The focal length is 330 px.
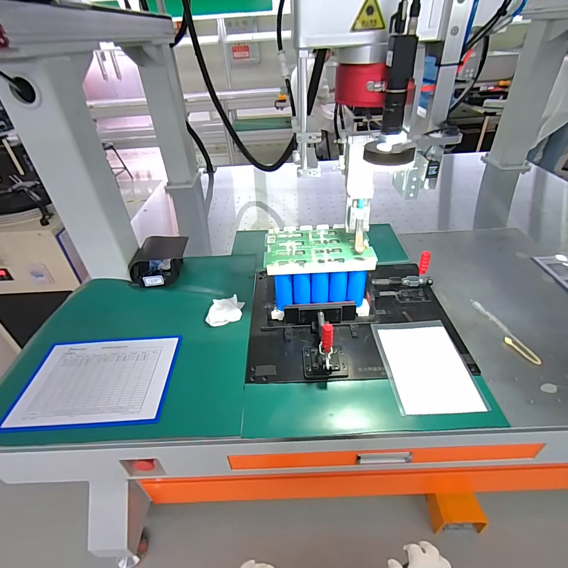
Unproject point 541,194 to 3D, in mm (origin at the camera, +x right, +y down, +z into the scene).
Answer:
(1132, -396, 1449)

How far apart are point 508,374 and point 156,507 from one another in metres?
1.20

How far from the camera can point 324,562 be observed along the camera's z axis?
1.06 metres

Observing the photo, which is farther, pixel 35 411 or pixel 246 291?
pixel 246 291

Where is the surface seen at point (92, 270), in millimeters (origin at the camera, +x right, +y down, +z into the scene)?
(-533, -38, 916)

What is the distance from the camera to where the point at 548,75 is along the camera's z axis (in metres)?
1.30

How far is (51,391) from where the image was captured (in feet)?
2.25

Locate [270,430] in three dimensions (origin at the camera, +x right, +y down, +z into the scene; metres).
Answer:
(-0.025, 0.277, 0.623)

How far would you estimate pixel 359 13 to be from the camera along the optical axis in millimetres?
425

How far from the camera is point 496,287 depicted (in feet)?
2.81

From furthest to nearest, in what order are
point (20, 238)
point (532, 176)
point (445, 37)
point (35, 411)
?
point (532, 176) → point (20, 238) → point (35, 411) → point (445, 37)

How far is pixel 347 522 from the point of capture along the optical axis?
1.11 metres

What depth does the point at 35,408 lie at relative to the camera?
650 millimetres

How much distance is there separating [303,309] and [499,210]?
142.0 cm

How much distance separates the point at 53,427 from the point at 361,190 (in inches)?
29.44

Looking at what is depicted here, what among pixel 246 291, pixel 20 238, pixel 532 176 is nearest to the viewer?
pixel 246 291

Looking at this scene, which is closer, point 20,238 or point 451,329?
point 451,329

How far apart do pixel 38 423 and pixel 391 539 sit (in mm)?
1084

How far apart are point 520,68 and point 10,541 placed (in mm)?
2942

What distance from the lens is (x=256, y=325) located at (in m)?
0.81

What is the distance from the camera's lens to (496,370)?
2.193 feet

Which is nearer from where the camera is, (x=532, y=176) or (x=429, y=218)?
(x=429, y=218)

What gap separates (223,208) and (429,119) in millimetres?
983
